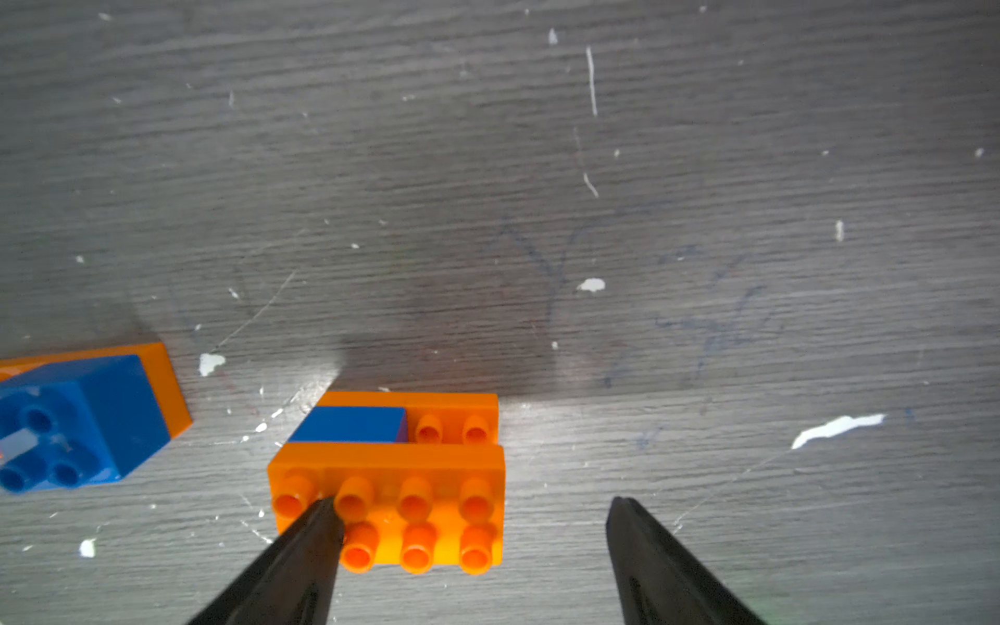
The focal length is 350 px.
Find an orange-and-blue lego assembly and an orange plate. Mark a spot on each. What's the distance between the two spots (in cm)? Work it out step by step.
Orange-and-blue lego assembly: at (414, 487), depth ≈ 8.5 cm
Orange plate: at (310, 470), depth ≈ 8.6 cm
Difference across the image ≈ 2.6 cm
Depth difference = 8.6 - 8.5 = 0.1 cm
Straight-line distance = √(difference across the image² + depth difference²) = √(2.6² + 0.1²) = 2.6 cm
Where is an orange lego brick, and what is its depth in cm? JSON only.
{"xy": [446, 417], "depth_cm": 11.0}
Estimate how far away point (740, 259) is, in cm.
11.1
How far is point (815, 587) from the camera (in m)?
0.15
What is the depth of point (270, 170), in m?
0.11
